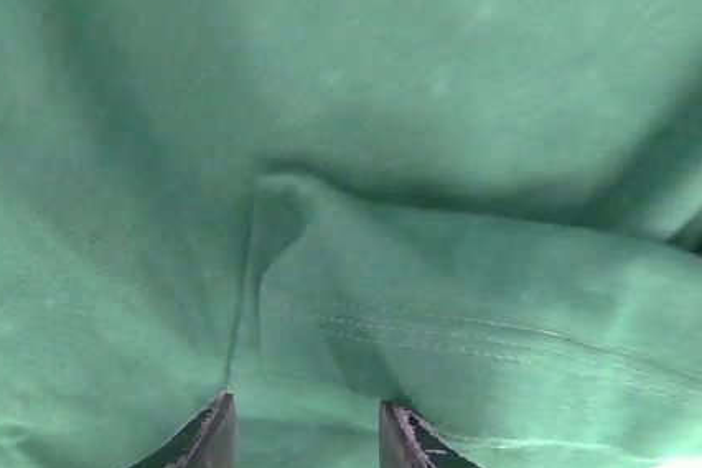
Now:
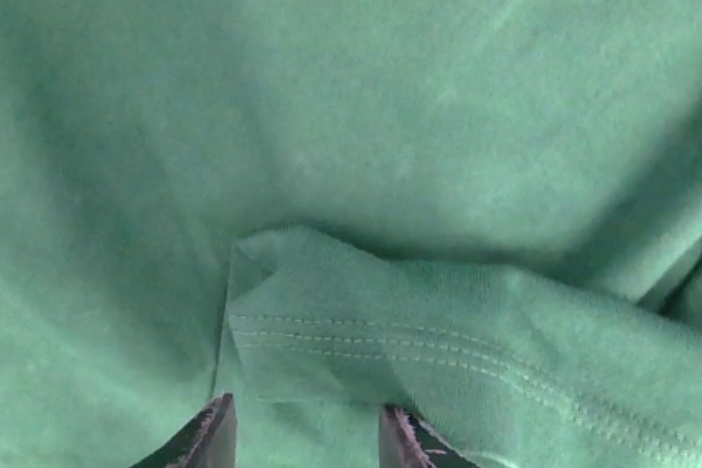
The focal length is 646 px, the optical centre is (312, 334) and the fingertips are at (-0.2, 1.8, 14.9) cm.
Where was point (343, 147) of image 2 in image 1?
[375, 67]
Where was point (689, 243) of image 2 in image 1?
out of view
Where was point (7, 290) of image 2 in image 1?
[29, 213]
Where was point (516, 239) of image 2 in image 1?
[553, 167]
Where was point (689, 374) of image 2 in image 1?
out of view
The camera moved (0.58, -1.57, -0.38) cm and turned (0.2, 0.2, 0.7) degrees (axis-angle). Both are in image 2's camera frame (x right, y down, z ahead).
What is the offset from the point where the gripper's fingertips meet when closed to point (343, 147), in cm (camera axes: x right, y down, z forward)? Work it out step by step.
Match in image 1: (375, 67)
Lens distortion: small
Without the rotation = (375, 67) rotated by (-0.2, -0.2, -0.7) degrees = (369, 69)
Shift in y = 69 − 147 = -78 px
Pixels from centre = 69 − 334 = -265 px
Depth = (focal length × move down − pixels from centre × move ahead) ÷ shift = (646 × (-1.57) − (-265) × (-0.38)) ÷ (-78) = (-1014.22 − 100.7) ÷ (-78) = -1114.92 ÷ (-78) = 14.3 cm
Right of the camera = (x − centre x) × depth ÷ focal length = (343 − 312) × 14.3 ÷ 646 = 0.7 cm
Down from the camera = (y − centre y) × depth ÷ focal length = (147 − 334) × 14.3 ÷ 646 = -4.1 cm
From the fingertips = (right, down, depth) − fingertips = (0.7, -4.1, 14.3) − (-0.2, 1.8, 14.9) = (0.9, -5.9, -0.6) cm
Between the fingers? no
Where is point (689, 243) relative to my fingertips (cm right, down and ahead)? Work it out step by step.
Match in image 1: out of view, so can't triangulate
Estimated depth ≈ 14.0 cm
Right of the camera = (x − centre x) × depth ÷ focal length = (689 − 312) × 14.0 ÷ 646 = 8.2 cm
Down from the camera = (y − centre y) × depth ÷ focal length = (243 − 334) × 14.0 ÷ 646 = -2.0 cm
From the fingertips = (right, down, depth) − fingertips = (8.2, -2.0, 14.0) − (-0.2, 1.8, 14.9) = (8.4, -3.8, -0.9) cm
Between the fingers? no
